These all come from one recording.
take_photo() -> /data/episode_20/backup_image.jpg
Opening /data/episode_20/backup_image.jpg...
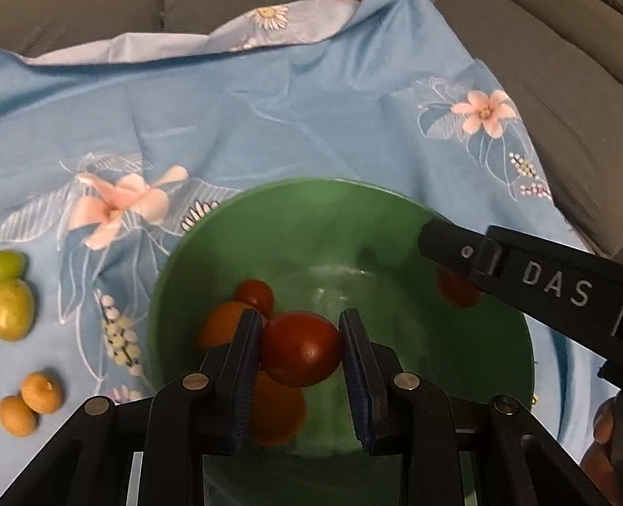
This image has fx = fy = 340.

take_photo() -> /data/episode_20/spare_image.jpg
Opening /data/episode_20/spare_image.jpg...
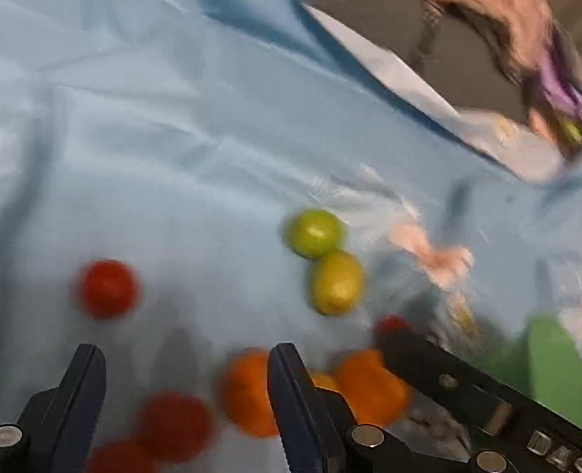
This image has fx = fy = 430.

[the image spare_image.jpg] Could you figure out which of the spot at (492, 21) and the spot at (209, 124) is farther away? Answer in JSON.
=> {"answer": "spot at (492, 21)"}
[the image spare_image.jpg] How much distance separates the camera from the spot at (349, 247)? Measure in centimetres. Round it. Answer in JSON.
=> {"answer_cm": 32}
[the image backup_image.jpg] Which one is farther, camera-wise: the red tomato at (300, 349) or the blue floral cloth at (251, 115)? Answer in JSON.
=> {"answer": "blue floral cloth"}
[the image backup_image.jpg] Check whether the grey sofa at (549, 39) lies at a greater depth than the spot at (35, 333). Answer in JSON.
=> {"answer": true}
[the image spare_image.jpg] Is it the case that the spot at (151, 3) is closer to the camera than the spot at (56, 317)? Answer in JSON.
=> {"answer": false}
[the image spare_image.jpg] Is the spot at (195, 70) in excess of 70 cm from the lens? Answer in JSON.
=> {"answer": false}
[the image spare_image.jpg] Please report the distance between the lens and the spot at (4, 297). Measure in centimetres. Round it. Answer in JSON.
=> {"answer_cm": 15}
